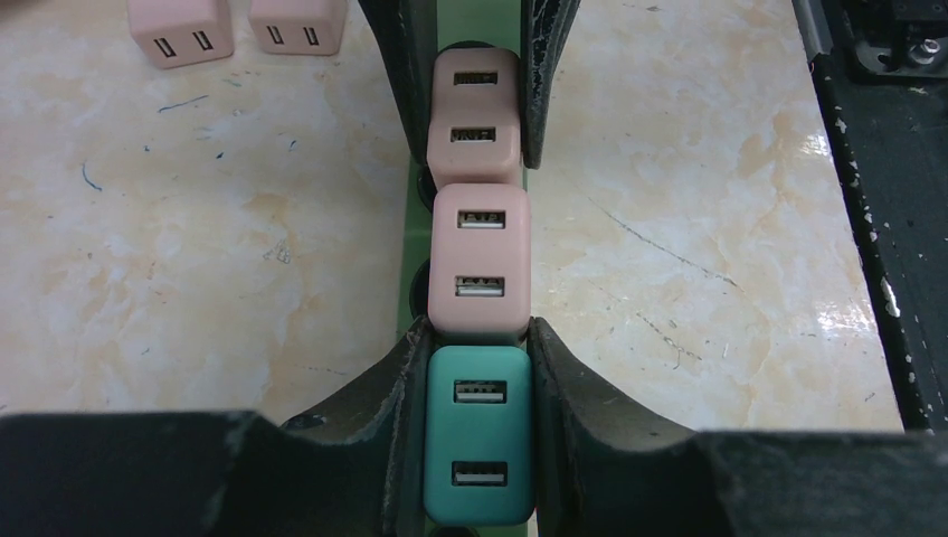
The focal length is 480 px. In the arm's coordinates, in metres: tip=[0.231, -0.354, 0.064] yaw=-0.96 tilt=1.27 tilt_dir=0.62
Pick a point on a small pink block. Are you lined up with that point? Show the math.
Small pink block: pixel (182, 33)
Where the gripper would land if it went straight down: (481, 331)
Offset right in the picture ≈ -0.147 m
Offset up in the picture ≈ 0.155 m
Picture right, in the arm's axes = (cos(yaw), sin(yaw)) = (cos(-0.96), sin(-0.96)) = (0.574, -0.819)
Picture up, in the arm's axes = (-sin(yaw), cos(yaw)) = (0.819, 0.574)
Move = offset right × picture right + offset up × picture up = -0.147 × (0.574, -0.819) + 0.155 × (0.819, 0.574) = (0.043, 0.209) m
Goal = tip + move = (0.231, -0.354) + (0.043, 0.209) = (0.274, -0.145) m
Distance to move = √(0.043² + 0.209²) = 0.213 m
Lined up (within 0.02 m)? 0.213 ≥ 0.02, so no
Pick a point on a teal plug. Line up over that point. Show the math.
Teal plug: pixel (479, 422)
Where the gripper would land if it went straight down: (481, 331)
Offset right in the picture ≈ 0.000 m
Offset up in the picture ≈ -0.029 m
Picture right, in the arm's axes = (cos(yaw), sin(yaw)) = (cos(-0.96), sin(-0.96)) = (0.574, -0.819)
Picture up, in the arm's axes = (-sin(yaw), cos(yaw)) = (0.819, 0.574)
Move = offset right × picture right + offset up × picture up = 0.000 × (0.574, -0.819) + (-0.029) × (0.819, 0.574) = (-0.024, -0.017) m
Goal = tip + move = (0.231, -0.354) + (-0.024, -0.017) = (0.207, -0.371) m
Distance to move = √((-0.024)² + (-0.017)²) = 0.029 m
Lined up before the move (within 0.02 m)? 0.029 ≥ 0.02, so no
